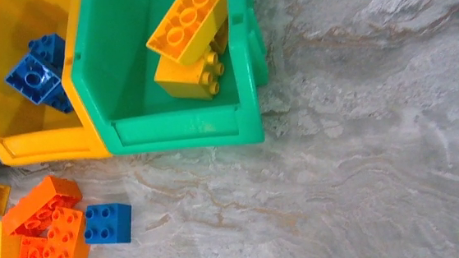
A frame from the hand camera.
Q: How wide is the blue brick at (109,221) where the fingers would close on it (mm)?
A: 36 millimeters
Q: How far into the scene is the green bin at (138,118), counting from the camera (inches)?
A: 9.0 inches
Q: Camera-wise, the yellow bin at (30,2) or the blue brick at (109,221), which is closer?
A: the blue brick
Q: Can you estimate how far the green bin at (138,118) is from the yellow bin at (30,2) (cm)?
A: 20.3 centimeters
